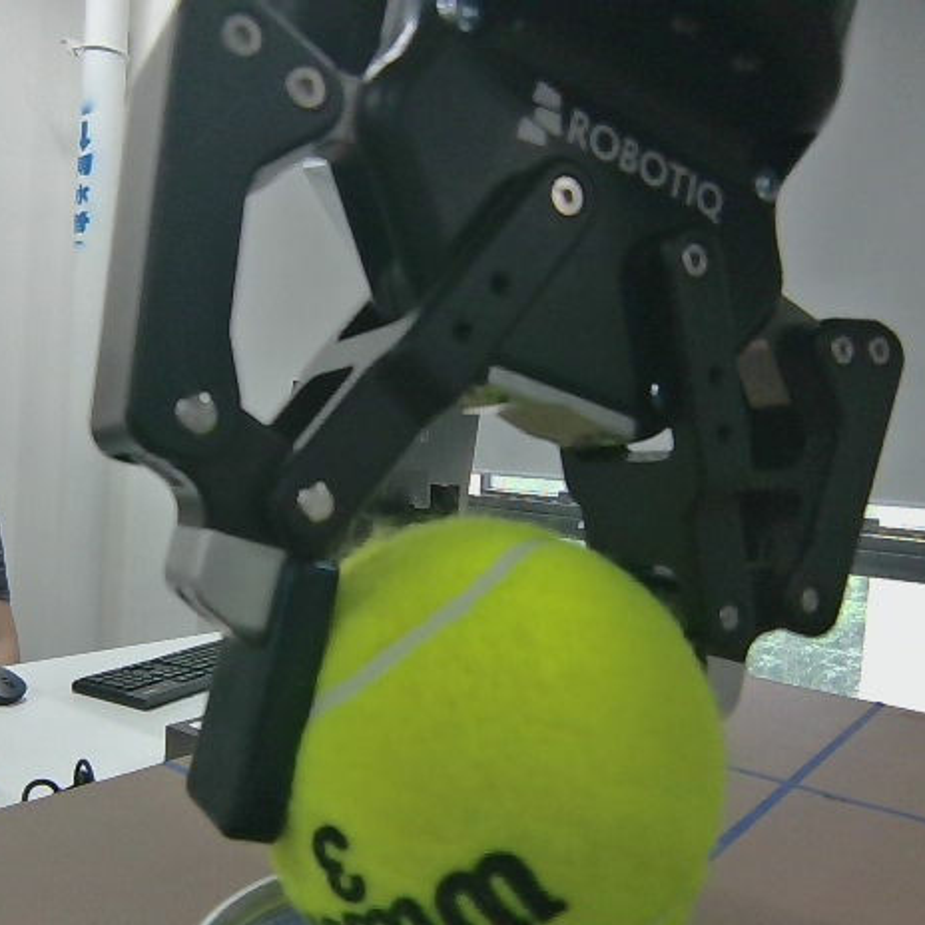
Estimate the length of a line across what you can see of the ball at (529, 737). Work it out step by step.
Real size ≈ 5.8 cm
Opposite edges: (302, 737), (722, 737)
Size in the image = 722 − 302 = 420 px
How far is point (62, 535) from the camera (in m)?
2.643
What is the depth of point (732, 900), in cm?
61.3
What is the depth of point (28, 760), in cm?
104.7
